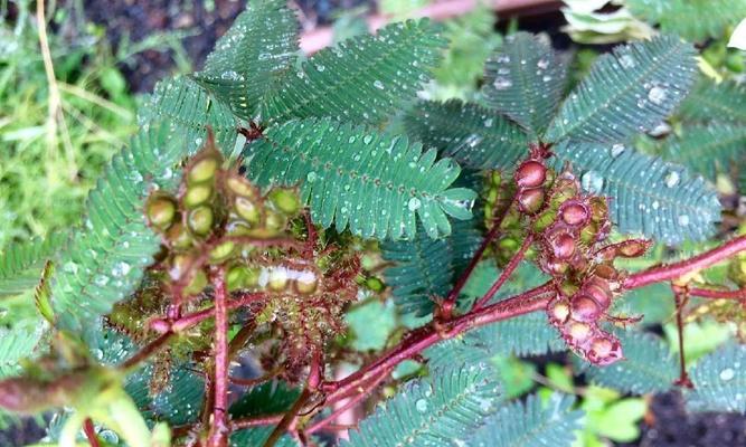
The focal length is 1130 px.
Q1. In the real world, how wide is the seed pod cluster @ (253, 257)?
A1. ~0.03 metres

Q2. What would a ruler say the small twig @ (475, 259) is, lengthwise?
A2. ~0.03 metres

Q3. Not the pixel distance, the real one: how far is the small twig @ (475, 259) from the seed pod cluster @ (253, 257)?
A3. ~0.06 metres

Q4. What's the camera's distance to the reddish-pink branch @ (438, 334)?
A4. ~0.22 metres

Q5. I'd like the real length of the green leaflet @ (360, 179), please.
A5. ~0.04 metres

